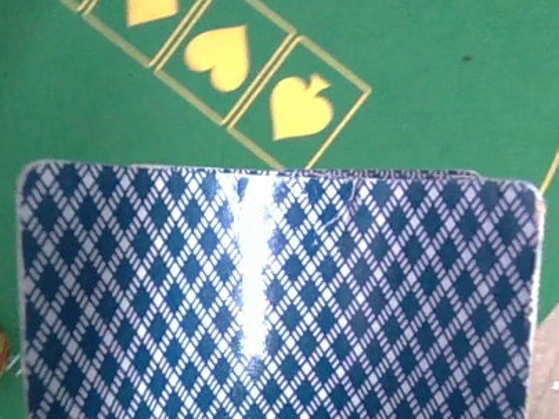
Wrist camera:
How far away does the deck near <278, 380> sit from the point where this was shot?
6.0 cm.
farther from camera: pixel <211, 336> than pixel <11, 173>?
Nope.
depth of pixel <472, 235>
5.8 cm.
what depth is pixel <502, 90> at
25.3 cm.
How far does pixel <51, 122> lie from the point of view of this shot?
27.3 cm.
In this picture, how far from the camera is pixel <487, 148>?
25.3 cm.
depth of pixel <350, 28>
25.9 cm.
